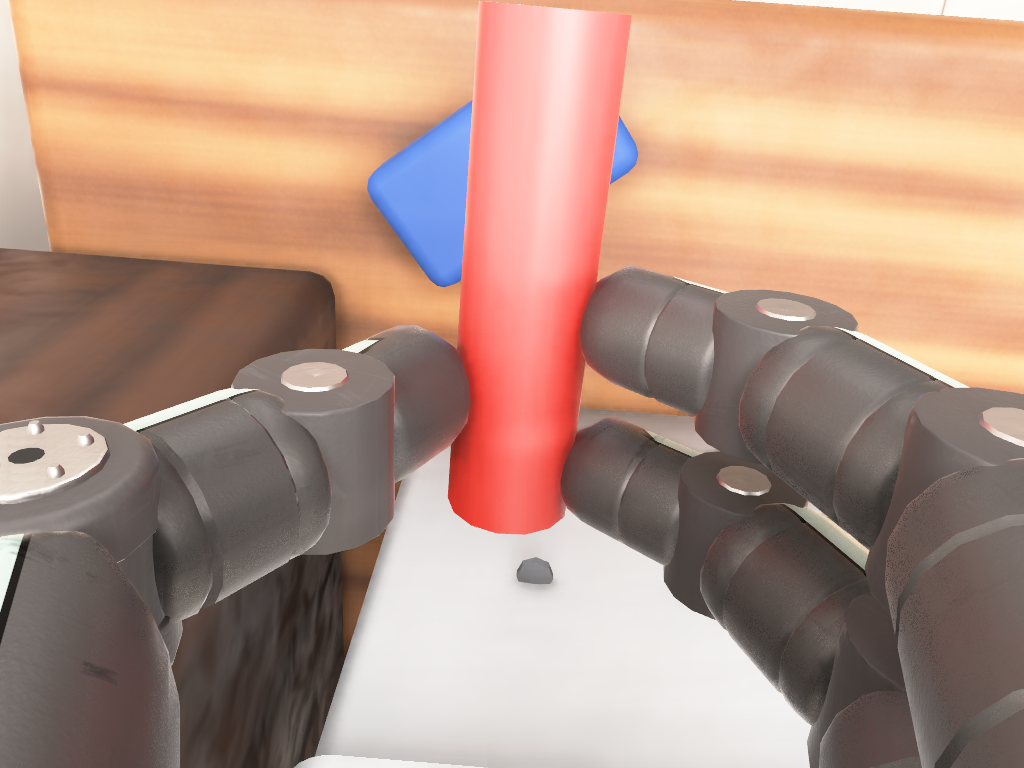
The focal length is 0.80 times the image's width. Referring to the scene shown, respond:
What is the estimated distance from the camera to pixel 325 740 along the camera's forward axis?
21.0 centimetres

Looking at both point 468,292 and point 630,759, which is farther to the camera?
point 630,759

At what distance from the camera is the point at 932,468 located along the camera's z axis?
0.088 metres

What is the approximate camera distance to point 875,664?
98 mm

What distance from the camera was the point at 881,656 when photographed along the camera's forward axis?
0.327ft

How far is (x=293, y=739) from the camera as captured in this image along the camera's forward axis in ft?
1.157

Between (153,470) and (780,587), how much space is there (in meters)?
0.085

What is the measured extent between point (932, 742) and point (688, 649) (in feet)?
0.628

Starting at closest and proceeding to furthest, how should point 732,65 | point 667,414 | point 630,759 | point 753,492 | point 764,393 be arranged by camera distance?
point 764,393 → point 753,492 → point 630,759 → point 732,65 → point 667,414

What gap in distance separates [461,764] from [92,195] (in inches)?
11.62

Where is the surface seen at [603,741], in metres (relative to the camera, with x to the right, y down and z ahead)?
(0.024, 0.093, 0.213)

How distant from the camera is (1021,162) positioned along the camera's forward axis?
34.1cm

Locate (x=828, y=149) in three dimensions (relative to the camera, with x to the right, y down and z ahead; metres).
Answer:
(0.132, -0.098, 0.342)

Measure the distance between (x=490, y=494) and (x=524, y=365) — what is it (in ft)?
0.088

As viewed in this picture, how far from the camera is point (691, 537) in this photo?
0.135m

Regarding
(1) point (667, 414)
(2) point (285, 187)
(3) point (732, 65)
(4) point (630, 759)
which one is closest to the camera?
(4) point (630, 759)

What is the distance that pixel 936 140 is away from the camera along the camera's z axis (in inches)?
13.35

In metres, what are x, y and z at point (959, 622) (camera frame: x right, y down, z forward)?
(0.037, 0.020, 0.068)

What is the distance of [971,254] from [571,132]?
0.303 meters

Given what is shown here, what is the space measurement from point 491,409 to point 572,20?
0.209ft

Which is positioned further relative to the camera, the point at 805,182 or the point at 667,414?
the point at 667,414

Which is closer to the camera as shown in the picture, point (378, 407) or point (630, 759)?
point (378, 407)

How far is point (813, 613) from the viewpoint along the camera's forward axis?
0.111 meters
